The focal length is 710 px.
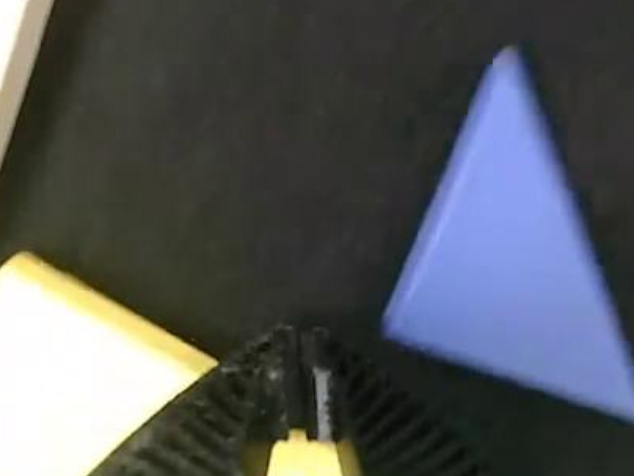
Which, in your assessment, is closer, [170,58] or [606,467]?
[170,58]

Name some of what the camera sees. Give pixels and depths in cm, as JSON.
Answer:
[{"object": "purple triangle", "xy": [517, 267], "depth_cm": 11.1}, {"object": "yellow triangle", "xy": [24, 424], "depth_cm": 12.2}]

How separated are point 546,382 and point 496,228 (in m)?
0.030

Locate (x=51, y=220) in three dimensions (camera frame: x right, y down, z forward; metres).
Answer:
(-0.042, -0.003, 0.117)

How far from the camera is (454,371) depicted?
12.5 cm

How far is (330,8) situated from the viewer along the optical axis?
10.7 centimetres

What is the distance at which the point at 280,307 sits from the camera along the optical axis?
0.398 feet

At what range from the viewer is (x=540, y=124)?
0.112 meters

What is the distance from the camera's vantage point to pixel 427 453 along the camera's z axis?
0.322 ft

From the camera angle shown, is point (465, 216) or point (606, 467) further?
point (606, 467)

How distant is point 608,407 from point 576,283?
0.025 meters

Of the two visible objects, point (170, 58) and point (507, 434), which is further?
point (507, 434)

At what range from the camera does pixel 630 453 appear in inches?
5.17

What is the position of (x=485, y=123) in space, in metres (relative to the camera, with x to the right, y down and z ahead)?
(0.025, -0.017, 0.105)

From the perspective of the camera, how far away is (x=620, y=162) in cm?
11.4

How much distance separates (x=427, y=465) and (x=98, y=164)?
0.221ft

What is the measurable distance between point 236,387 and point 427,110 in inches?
2.07

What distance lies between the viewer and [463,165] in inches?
4.20
